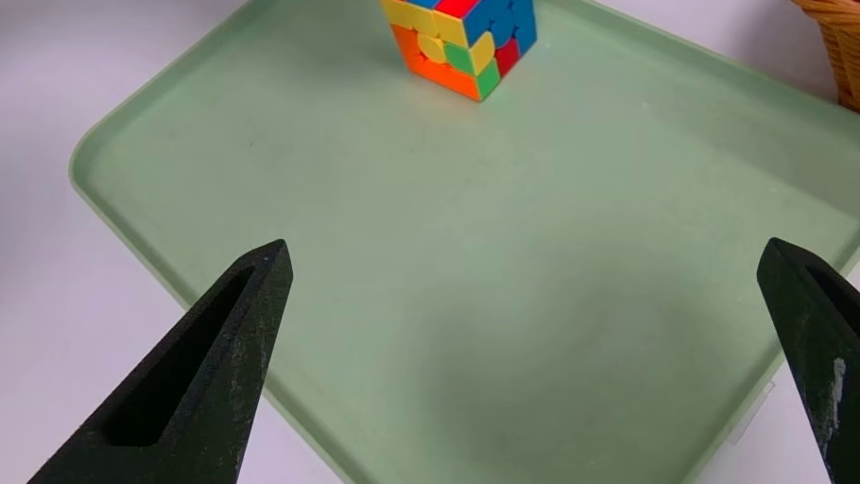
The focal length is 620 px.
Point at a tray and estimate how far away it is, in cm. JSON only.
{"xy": [525, 360], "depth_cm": 26.3}
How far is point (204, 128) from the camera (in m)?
0.369
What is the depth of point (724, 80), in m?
0.309
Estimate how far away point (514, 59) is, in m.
0.339
